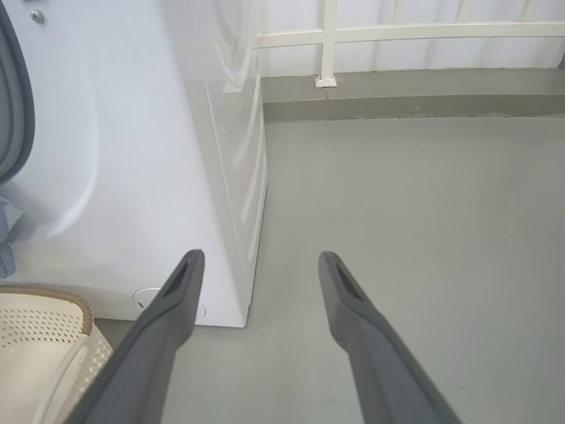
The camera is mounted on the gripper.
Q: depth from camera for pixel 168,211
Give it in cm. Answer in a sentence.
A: The distance between the lens and pixel 168,211 is 27.7 centimeters.
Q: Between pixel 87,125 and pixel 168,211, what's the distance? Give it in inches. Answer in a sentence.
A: Measured in 3D, the distance from pixel 87,125 to pixel 168,211 is 4.1 inches.
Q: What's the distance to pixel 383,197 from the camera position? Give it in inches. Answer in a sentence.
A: Relative to the camera, pixel 383,197 sits at a depth of 25.7 inches.
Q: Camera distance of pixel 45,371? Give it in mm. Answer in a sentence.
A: The camera is separated from pixel 45,371 by 396 millimeters.
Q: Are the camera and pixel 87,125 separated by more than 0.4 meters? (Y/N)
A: N
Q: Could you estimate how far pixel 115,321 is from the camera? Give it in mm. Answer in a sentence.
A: The range from the camera to pixel 115,321 is 453 millimeters.
